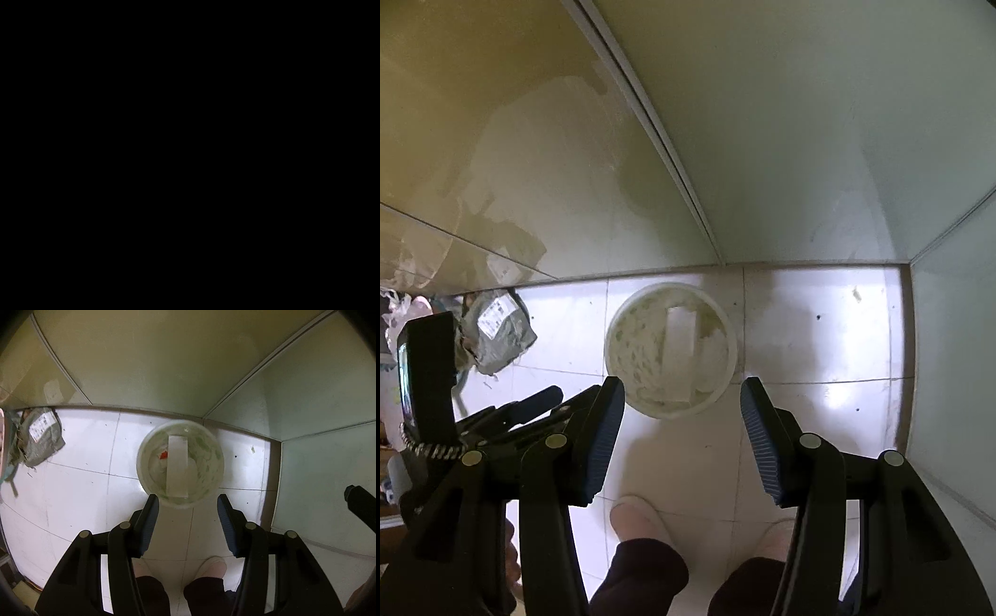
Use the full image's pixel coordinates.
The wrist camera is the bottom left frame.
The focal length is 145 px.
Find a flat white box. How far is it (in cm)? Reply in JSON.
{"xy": [177, 466], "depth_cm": 34.2}
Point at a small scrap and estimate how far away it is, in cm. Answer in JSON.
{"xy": [252, 449], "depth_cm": 50.5}
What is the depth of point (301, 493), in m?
0.364
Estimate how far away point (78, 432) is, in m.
0.365
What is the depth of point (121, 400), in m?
0.359
